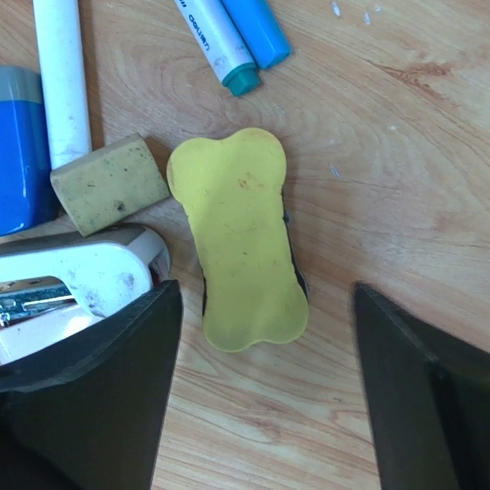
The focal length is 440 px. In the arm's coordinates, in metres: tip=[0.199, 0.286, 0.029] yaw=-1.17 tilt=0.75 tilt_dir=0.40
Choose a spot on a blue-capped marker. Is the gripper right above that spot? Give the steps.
Blue-capped marker: at (263, 26)
Spot straight below the gripper: (266, 293)
Gap right in the picture ~ 0.000 m
Gap up in the picture ~ 0.087 m
Picture right, in the arm's axes = (cos(yaw), sin(yaw)) = (cos(-1.17), sin(-1.17)) = (0.390, -0.921)
Picture up, in the arm's axes = (-sin(yaw), cos(yaw)) = (0.921, 0.390)
Move = gap right * picture right + gap up * picture up = 0.000 * (0.390, -0.921) + 0.087 * (0.921, 0.390) = (0.080, 0.034) m
Goal = tip + move = (0.199, 0.286) + (0.080, 0.034) = (0.279, 0.320) m
Distance to move = sqrt(0.080**2 + 0.034**2) = 0.087 m
Lined up (within 0.02 m)? 0.087 >= 0.02, so no
